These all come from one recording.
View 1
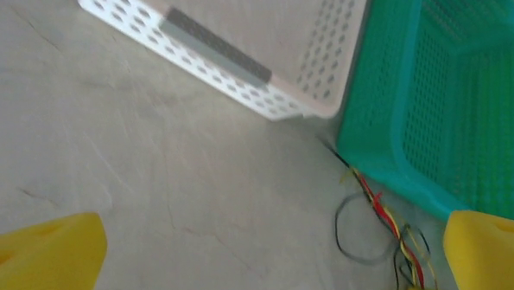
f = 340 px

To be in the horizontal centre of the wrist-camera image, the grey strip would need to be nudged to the right.
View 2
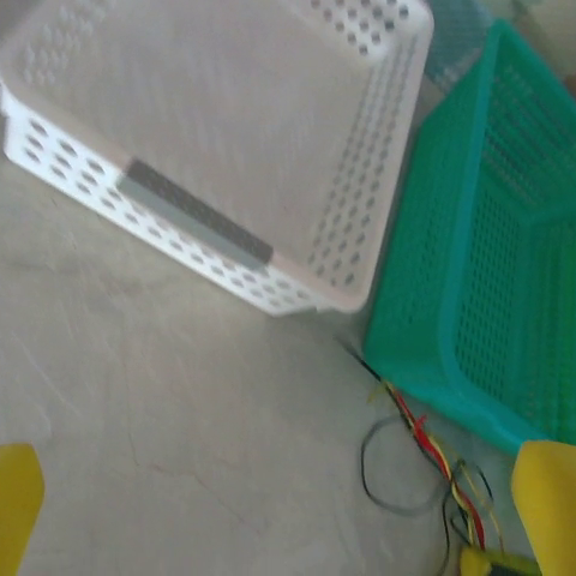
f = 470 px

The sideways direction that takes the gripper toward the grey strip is left.
